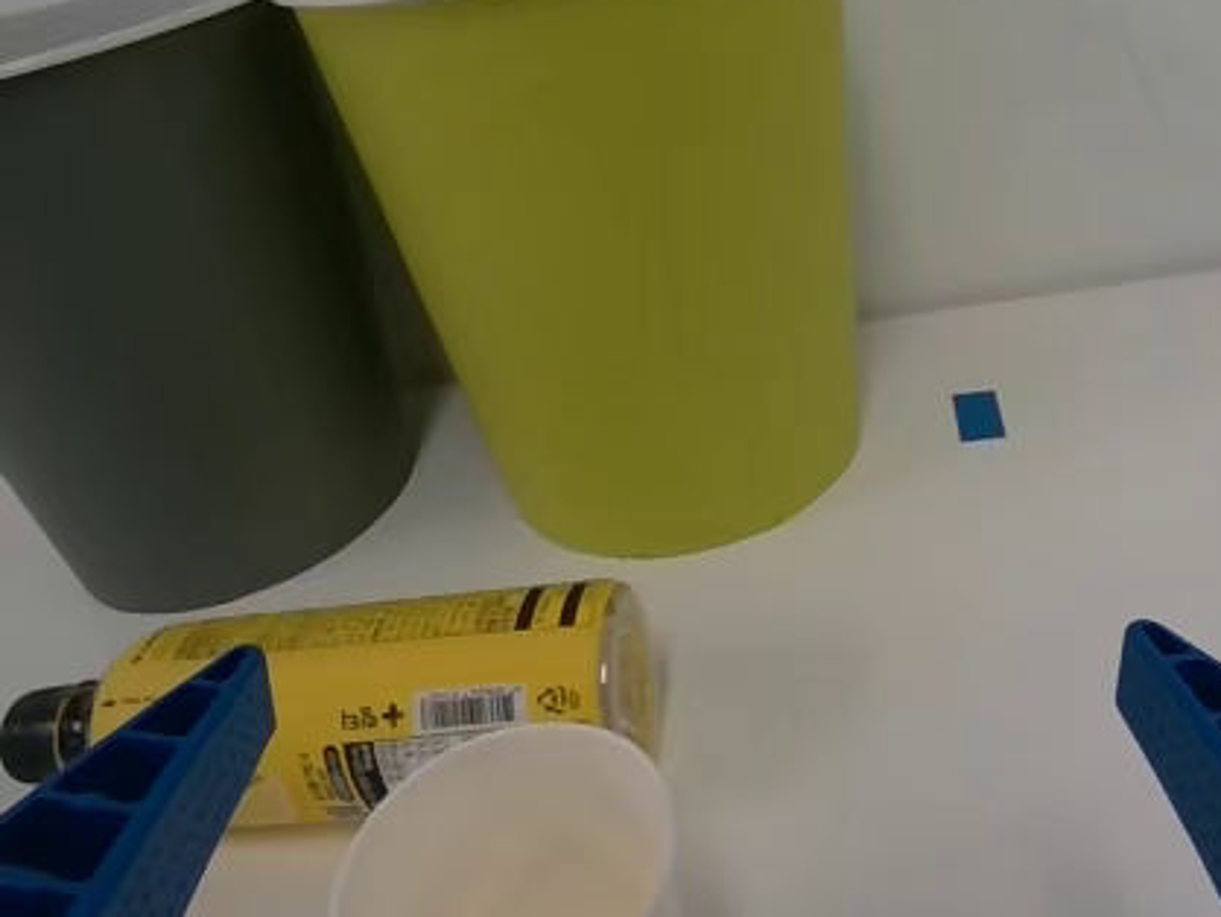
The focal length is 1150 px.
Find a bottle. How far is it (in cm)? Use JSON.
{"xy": [351, 705], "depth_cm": 32.3}
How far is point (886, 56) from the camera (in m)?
0.525
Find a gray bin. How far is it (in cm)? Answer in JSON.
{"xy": [191, 348], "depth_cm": 41.9}
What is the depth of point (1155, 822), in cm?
30.4
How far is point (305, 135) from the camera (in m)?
0.446
